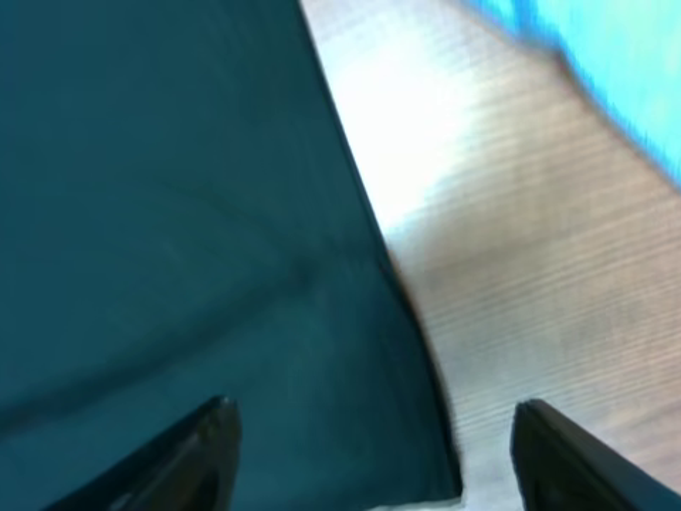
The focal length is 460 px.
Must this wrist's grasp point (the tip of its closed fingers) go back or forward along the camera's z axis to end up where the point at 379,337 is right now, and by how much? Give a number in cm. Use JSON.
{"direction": "forward", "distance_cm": 12.8}

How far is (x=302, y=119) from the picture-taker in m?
0.215

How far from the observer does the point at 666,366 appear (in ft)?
0.660

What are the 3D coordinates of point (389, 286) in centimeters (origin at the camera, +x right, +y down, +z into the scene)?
(2.4, 1.4, 21.9)

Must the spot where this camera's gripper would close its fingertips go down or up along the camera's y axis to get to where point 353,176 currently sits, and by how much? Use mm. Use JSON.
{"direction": "up", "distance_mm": 71}

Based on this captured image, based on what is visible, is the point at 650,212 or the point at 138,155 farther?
the point at 138,155

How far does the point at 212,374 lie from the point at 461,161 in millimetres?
163

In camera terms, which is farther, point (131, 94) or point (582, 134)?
point (131, 94)

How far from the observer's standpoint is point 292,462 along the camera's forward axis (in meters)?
0.240

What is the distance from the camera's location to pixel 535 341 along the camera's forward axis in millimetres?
210

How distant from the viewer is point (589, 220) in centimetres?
19.9

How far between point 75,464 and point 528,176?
0.921ft

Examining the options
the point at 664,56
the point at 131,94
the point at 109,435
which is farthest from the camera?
the point at 109,435

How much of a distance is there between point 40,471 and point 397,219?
0.243 metres

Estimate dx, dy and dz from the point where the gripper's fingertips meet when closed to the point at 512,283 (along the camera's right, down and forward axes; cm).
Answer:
(7.3, -2.2, 11.4)

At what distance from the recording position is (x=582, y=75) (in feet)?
0.586

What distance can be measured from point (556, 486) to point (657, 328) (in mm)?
167

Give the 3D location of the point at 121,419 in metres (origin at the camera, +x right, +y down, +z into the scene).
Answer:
(-0.116, 0.087, 0.254)

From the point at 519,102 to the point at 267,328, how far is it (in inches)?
6.25

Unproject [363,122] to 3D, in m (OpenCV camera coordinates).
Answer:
(0.011, -0.061, 0.210)

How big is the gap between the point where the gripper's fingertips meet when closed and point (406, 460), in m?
0.153

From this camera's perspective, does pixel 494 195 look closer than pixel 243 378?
Yes

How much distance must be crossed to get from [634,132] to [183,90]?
0.665ft

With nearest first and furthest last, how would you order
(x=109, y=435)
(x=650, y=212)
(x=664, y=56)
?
1. (x=664, y=56)
2. (x=650, y=212)
3. (x=109, y=435)

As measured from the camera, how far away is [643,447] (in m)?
0.208

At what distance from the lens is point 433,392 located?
222 mm

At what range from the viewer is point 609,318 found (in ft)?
0.665
